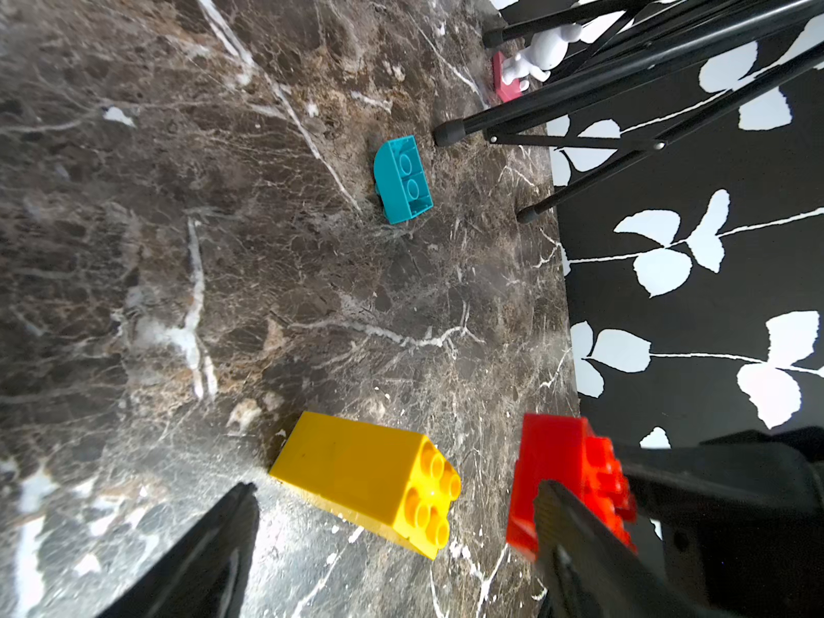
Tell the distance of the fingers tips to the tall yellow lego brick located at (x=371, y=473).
It's 40 millimeters.
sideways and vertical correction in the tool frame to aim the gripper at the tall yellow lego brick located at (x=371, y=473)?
Go 8 millimeters to the left and 27 millimeters down.
